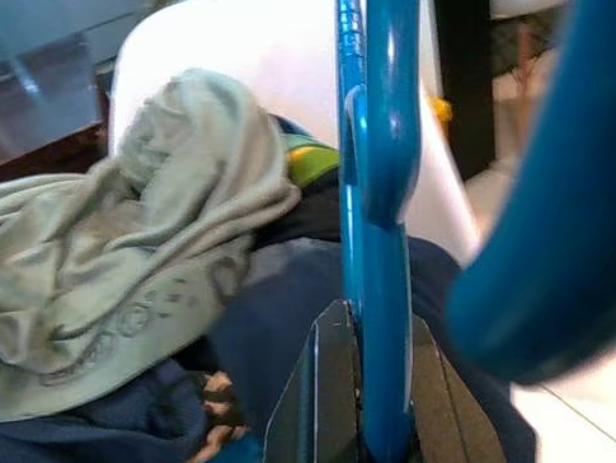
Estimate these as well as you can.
(1) From the viewpoint of this shot, is the point at (521, 335) under 4.1 cm away?
(A) Yes
(B) No
Solution: B
(2) Distance of the point at (573, 324) relative to the point at (274, 247)?
(A) 80.0 cm
(B) 37.7 cm
(C) 8.4 cm
(D) 17.8 cm
Solution: D
(3) From the camera, how far is the point at (323, 173)?
(A) 29.2 cm
(B) 16.1 cm
Solution: A
(4) What's the camera's distance to the point at (231, 247)?
(A) 44.4 cm
(B) 12.9 cm
(C) 7.0 cm
(D) 24.0 cm
Solution: D
